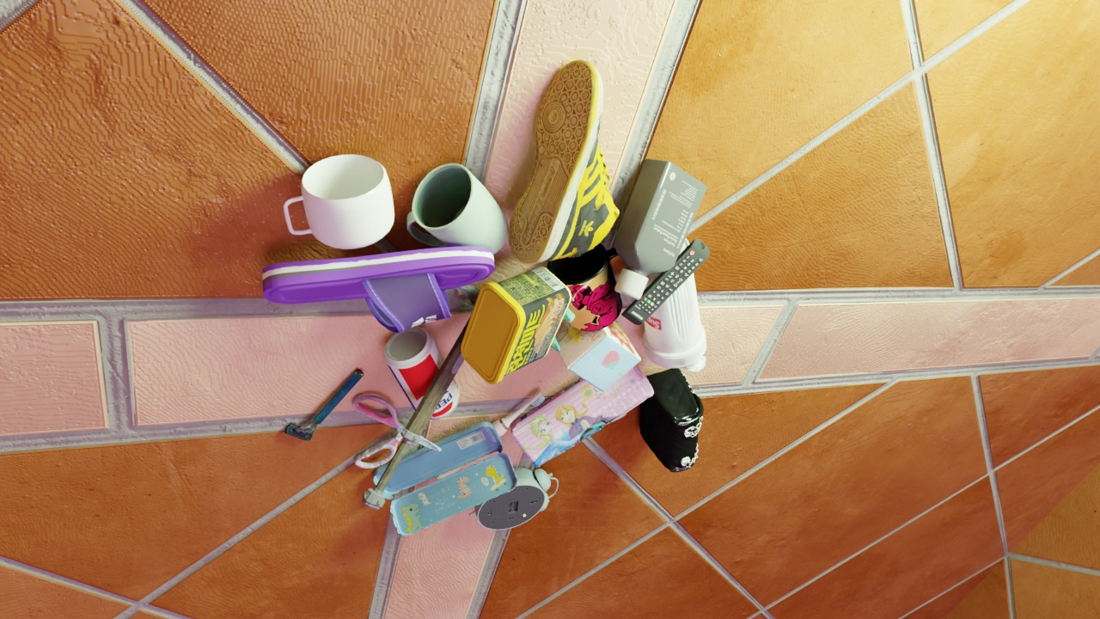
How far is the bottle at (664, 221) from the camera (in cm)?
102.3
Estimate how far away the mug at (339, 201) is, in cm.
85.3
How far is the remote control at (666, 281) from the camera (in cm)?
106.4
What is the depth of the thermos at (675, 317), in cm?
115.6
